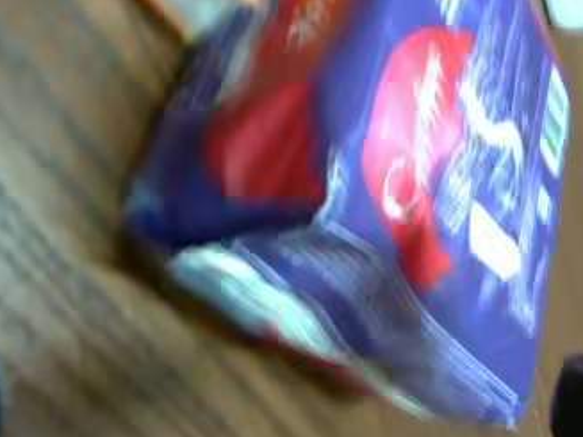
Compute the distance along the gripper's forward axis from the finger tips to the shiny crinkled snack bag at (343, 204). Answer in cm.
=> 1.7 centimetres.
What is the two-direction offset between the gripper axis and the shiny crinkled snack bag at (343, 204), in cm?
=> Shift it 1.2 centimetres to the right and 2.5 centimetres up.
